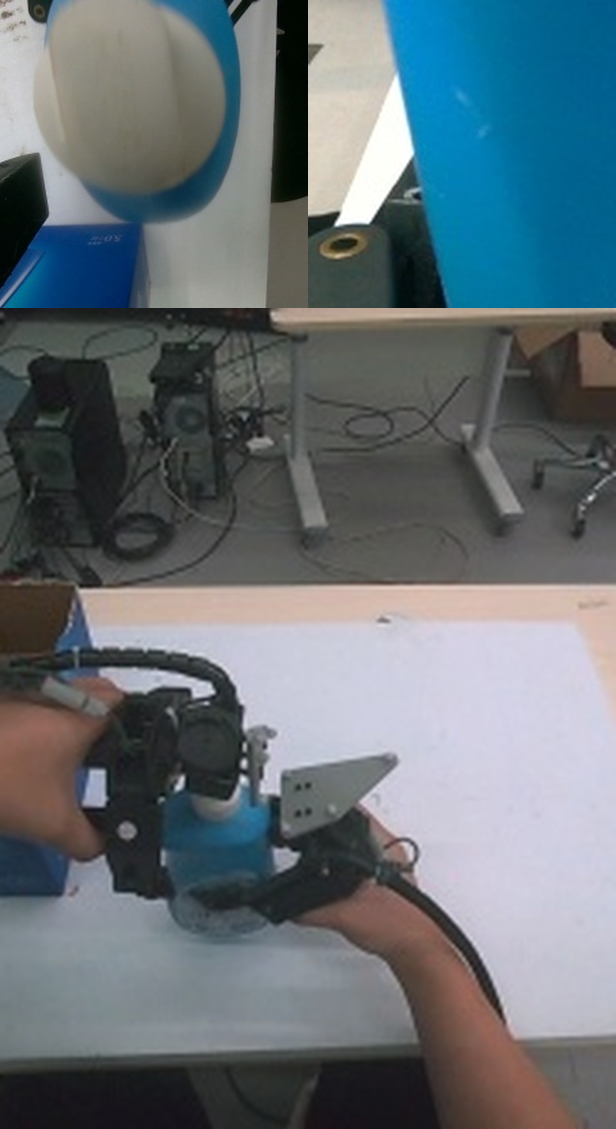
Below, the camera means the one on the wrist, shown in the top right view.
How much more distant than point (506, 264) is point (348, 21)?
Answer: 190 cm
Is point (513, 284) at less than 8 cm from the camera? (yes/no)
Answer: yes
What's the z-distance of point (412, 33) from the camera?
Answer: 5 cm
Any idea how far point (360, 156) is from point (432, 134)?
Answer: 134 cm
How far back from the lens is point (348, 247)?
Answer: 8 cm
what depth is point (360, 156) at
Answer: 137 cm
